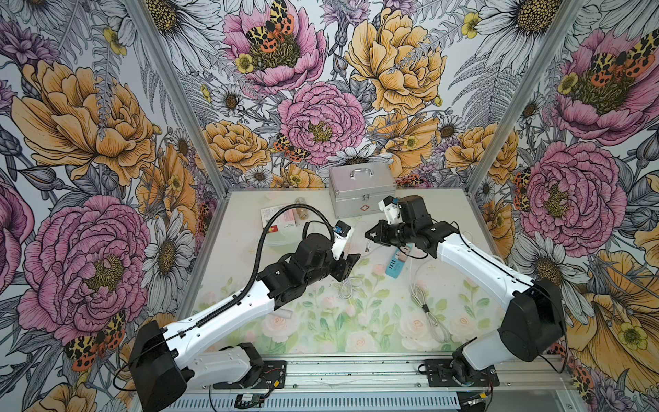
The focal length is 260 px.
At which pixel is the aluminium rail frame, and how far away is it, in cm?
(338, 385), 74.3 cm
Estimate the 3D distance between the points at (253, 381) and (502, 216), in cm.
105.3
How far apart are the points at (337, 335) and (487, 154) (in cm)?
94.1
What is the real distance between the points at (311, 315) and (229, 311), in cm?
44.4
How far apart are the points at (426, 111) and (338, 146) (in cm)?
36.5
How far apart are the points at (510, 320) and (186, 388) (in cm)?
57.1
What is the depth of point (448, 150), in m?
1.106
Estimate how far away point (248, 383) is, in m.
0.658
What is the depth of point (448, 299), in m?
0.900
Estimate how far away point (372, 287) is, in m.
0.929
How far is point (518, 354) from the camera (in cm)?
46.5
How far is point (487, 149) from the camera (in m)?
1.096
